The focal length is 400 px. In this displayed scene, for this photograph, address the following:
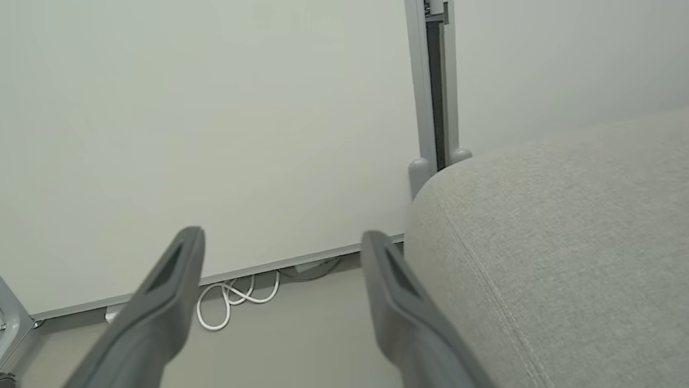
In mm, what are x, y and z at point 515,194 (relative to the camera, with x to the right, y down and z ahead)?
(162, 1, 406)

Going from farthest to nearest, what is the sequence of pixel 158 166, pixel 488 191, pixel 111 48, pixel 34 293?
pixel 34 293 → pixel 158 166 → pixel 111 48 → pixel 488 191

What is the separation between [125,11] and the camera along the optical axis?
0.61 meters

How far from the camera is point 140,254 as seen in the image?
2.643 feet

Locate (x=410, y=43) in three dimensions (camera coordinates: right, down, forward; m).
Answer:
(0.108, -0.254, 0.708)

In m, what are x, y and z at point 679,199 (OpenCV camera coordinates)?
(0.257, 0.005, 0.334)

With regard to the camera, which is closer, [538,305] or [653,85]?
[538,305]

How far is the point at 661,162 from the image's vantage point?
0.39 metres

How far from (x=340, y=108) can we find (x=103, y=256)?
0.59m

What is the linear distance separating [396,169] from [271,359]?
0.44m

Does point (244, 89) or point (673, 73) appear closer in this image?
point (244, 89)

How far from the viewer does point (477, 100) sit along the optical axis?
772 millimetres

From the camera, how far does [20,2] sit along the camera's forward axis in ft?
1.89

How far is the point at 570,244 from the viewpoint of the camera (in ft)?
1.06

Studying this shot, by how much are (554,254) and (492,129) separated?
52.3 cm

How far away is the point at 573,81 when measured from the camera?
30.70 inches

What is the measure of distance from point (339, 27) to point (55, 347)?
94.5 centimetres

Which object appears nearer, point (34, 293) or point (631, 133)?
point (631, 133)

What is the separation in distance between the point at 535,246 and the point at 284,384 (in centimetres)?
50.9

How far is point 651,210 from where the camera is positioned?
1.084ft

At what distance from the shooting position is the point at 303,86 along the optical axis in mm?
709

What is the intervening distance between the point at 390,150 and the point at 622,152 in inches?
16.27

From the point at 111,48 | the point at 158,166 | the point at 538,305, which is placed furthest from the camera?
the point at 158,166
